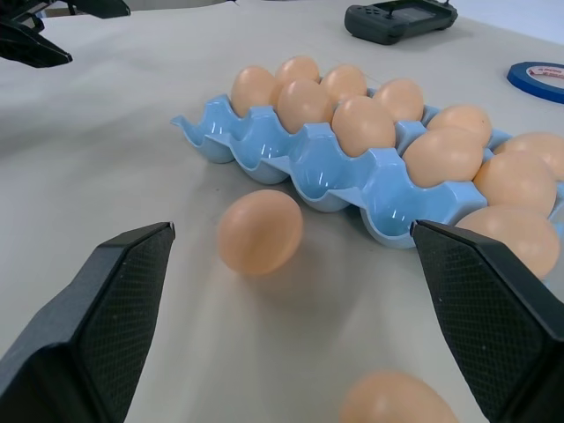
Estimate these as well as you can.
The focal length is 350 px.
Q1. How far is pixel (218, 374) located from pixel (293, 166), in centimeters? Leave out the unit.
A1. 12.6

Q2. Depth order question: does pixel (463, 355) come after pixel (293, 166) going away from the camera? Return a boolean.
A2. False

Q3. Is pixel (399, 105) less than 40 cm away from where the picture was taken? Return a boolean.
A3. True

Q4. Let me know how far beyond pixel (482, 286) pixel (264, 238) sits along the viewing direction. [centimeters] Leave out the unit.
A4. 8.9

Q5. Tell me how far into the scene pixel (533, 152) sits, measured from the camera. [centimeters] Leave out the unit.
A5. 20.3

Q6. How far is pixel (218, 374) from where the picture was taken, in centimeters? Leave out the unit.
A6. 14.3

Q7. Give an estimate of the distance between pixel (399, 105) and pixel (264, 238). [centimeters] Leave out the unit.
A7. 15.5

